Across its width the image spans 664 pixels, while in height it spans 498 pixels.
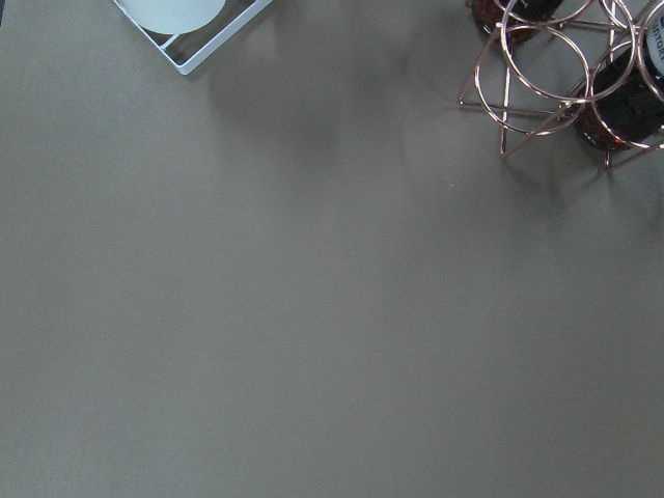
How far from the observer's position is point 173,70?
420 mm

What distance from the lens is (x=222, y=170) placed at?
411 millimetres

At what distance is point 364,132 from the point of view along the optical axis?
1.359ft

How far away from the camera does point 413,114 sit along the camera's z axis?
1.365ft

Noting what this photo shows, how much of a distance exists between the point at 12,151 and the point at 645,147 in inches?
20.03

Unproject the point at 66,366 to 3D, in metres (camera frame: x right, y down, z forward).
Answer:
(-0.217, 0.094, 0.393)

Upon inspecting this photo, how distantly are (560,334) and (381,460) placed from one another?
17.8 cm

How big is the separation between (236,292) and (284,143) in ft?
0.435

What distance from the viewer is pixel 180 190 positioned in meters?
0.409

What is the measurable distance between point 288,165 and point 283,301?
0.378 ft

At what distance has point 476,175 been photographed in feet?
1.345

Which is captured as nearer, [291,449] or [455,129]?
[291,449]

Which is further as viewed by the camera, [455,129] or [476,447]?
[455,129]

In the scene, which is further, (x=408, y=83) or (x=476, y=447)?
(x=408, y=83)

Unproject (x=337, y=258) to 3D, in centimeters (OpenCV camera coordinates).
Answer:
(0.4, 0.6, 40.3)

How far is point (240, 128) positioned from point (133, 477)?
0.299 meters

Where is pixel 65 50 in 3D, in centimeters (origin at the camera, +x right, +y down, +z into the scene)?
(-23.4, -17.7, 42.2)

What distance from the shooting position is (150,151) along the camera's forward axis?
1.353 feet

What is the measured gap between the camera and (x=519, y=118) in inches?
16.34

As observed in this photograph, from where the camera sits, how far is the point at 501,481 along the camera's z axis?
38.3 centimetres

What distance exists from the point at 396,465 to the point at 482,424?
7.6 centimetres
